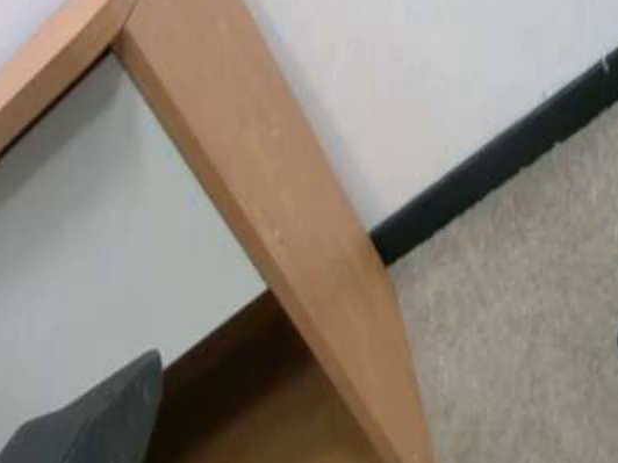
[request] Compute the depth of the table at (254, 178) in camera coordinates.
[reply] 0.434 m
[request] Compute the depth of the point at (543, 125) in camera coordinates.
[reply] 0.790 m
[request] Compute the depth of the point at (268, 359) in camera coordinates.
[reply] 0.736 m
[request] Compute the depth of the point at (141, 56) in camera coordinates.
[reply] 0.341 m
